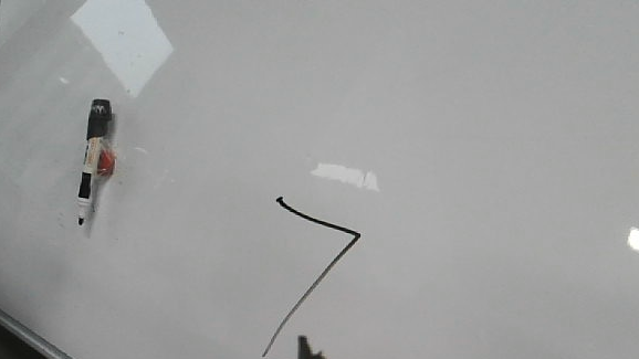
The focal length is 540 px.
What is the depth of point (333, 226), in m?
0.457
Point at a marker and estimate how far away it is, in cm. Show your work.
Location: (100, 115)
Edges: (78, 208), (104, 99)
Apparent size = √((104 - 78)² + (208 - 99)²) = 112 px
Actual size ≈ 12.5 cm
Depth = focal length · actual size / apparent size = 540 · 12.5 / 112 = 60.3 cm
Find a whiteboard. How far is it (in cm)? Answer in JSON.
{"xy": [470, 135], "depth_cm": 39.4}
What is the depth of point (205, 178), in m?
0.540
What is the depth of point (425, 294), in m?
0.408
